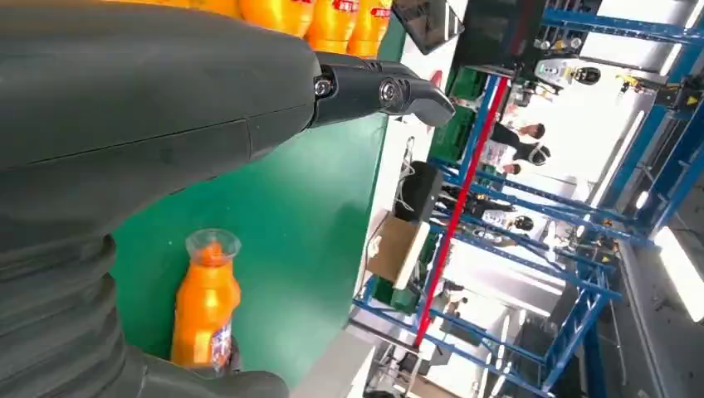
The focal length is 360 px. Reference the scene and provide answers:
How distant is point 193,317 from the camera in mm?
422

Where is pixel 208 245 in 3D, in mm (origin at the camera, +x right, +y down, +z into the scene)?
(-182, 54, 432)

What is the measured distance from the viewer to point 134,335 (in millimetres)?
422

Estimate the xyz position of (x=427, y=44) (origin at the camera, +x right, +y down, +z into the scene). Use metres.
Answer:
(0.125, -0.281, 0.634)

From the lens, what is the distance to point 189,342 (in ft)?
1.40

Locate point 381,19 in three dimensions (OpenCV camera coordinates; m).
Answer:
(0.035, -0.273, 0.532)

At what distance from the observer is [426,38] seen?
2.076 feet

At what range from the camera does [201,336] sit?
42.7cm

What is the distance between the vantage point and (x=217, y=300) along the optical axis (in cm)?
43.1

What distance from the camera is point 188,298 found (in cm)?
42.3

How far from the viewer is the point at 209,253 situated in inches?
16.68

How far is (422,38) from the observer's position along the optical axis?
2.057 ft
